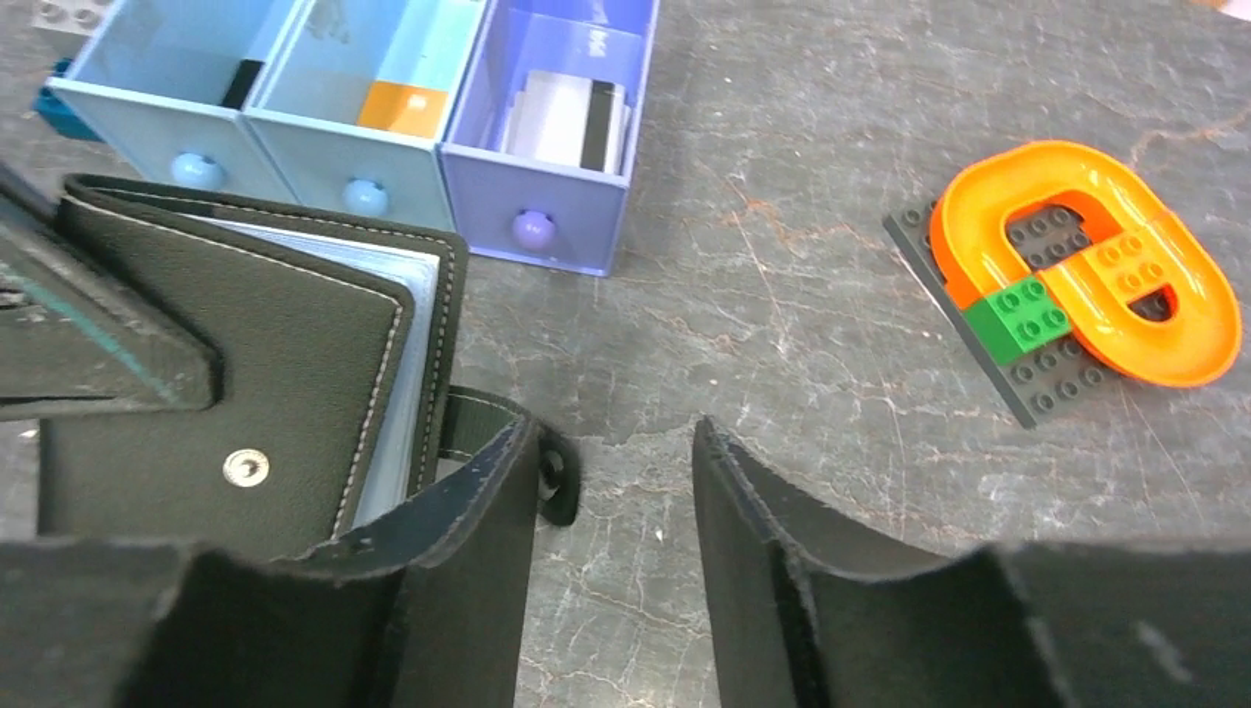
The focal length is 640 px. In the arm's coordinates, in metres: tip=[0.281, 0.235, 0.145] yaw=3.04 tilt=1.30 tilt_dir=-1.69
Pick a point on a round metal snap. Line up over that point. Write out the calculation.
Round metal snap: pixel (247, 468)
Spot straight below the gripper: (592, 521)
Error right in the image ≈ -0.082 m
Error up in the image ≈ -0.011 m (as if seen from straight overhead; perspective puts the point's pixel above the landing spot)
Image right, in the arm's axes = (cos(yaw), sin(yaw)) = (cos(3.04), sin(3.04)) = (-0.995, 0.101)
Image up, in the arm's axes = (-sin(yaw), cos(yaw)) = (-0.101, -0.995)
Move = error right · image right + error up · image up = -0.082 · (-0.995, 0.101) + (-0.011) · (-0.101, -0.995) = (0.083, 0.003) m
Goal = tip + move = (0.281, 0.235) + (0.083, 0.003) = (0.364, 0.238) m
Distance to move = √(0.083² + 0.003²) = 0.083 m
Lined up to begin with (within 0.02 m)? 0.083 ≥ 0.02, so no
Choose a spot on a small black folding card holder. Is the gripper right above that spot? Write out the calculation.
Small black folding card holder: pixel (236, 354)
Spot straight below the gripper: (592, 521)
Error right in the image ≈ -0.084 m
Error up in the image ≈ 0.011 m
Image right, in the arm's axes = (cos(yaw), sin(yaw)) = (cos(3.04), sin(3.04)) = (-0.995, 0.101)
Image up, in the arm's axes = (-sin(yaw), cos(yaw)) = (-0.101, -0.995)
Move = error right · image right + error up · image up = -0.084 · (-0.995, 0.101) + 0.011 · (-0.101, -0.995) = (0.082, -0.019) m
Goal = tip + move = (0.281, 0.235) + (0.082, -0.019) = (0.363, 0.216) m
Distance to move = √(0.082² + (-0.019)²) = 0.084 m
Lined up (within 0.02 m)? 0.084 ≥ 0.02, so no
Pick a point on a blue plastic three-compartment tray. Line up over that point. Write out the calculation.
Blue plastic three-compartment tray: pixel (583, 214)
Spot straight below the gripper: (592, 521)
Error right in the image ≈ -0.008 m
Error up in the image ≈ 0.118 m
Image right, in the arm's axes = (cos(yaw), sin(yaw)) = (cos(3.04), sin(3.04)) = (-0.995, 0.101)
Image up, in the arm's axes = (-sin(yaw), cos(yaw)) = (-0.101, -0.995)
Move = error right · image right + error up · image up = -0.008 · (-0.995, 0.101) + 0.118 · (-0.101, -0.995) = (-0.004, -0.118) m
Goal = tip + move = (0.281, 0.235) + (-0.004, -0.118) = (0.277, 0.117) m
Distance to move = √((-0.004)² + (-0.118)²) = 0.118 m
Lined up to begin with (within 0.02 m)? 0.118 ≥ 0.02, so no
